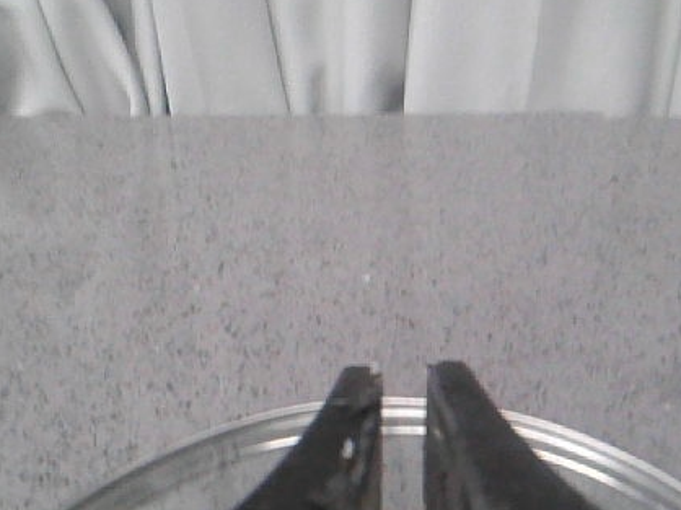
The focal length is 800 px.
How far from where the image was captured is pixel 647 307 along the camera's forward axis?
1.089 feet

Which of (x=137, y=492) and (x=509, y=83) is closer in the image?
(x=137, y=492)

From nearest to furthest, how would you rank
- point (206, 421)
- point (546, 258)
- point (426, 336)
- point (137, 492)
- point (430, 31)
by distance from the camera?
point (137, 492) < point (206, 421) < point (426, 336) < point (546, 258) < point (430, 31)

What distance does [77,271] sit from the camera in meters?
0.369

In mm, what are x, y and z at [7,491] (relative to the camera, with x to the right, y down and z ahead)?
(-101, 72, 258)

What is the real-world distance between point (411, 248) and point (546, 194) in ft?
0.307

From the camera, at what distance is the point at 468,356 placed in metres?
0.308

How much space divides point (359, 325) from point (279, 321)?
3.2cm

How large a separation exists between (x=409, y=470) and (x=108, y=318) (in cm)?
14.6

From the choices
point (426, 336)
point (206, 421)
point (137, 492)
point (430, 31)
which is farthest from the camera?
point (430, 31)

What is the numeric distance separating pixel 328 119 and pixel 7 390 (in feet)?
0.925

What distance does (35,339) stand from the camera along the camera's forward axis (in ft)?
1.067

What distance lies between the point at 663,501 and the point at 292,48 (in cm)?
37.1

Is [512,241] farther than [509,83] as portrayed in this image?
No

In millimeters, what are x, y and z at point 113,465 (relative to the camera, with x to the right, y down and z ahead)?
(-72, 67, 267)

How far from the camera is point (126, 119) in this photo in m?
0.525

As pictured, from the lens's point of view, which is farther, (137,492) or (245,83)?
(245,83)

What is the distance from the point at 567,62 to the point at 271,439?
13.78 inches

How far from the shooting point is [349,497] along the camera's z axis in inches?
3.00

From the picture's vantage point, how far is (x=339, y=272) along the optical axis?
36.2cm

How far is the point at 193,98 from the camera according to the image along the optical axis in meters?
0.527

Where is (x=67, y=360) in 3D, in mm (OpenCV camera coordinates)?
(-102, 39, 313)

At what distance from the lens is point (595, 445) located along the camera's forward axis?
263mm
